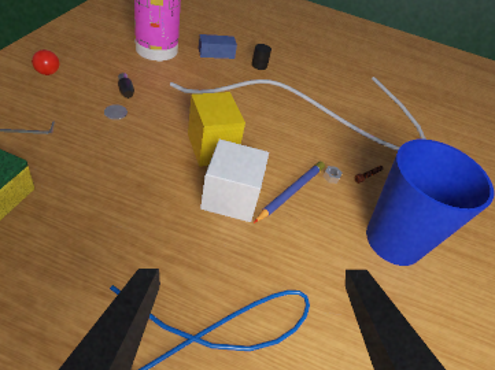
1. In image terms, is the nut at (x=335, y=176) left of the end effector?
No.
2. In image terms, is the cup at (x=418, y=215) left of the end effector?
No.
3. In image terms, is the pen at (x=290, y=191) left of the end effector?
No.
